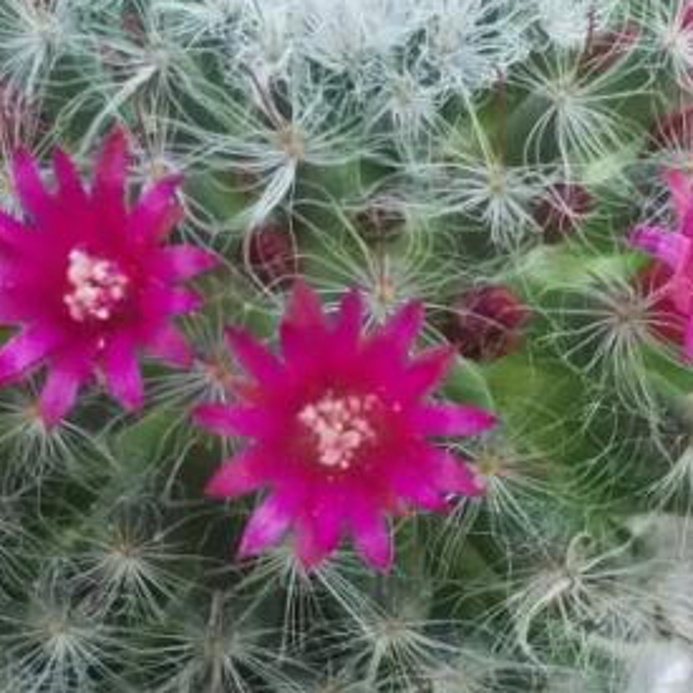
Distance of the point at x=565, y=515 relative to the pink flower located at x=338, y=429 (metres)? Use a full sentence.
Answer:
Measured point to point, the pink flower located at x=338, y=429 and the point at x=565, y=515 are 0.024 m apart.
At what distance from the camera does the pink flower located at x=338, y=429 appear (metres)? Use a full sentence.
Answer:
Measured from the camera, the pink flower located at x=338, y=429 is 0.175 m away.
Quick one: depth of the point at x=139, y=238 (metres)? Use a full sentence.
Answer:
The point at x=139, y=238 appears at a camera distance of 0.177 m.
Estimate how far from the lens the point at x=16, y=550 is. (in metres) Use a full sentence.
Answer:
The camera is separated from the point at x=16, y=550 by 0.194 m.
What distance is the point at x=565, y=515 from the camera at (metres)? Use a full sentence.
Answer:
The point at x=565, y=515 is at a depth of 0.193 m.
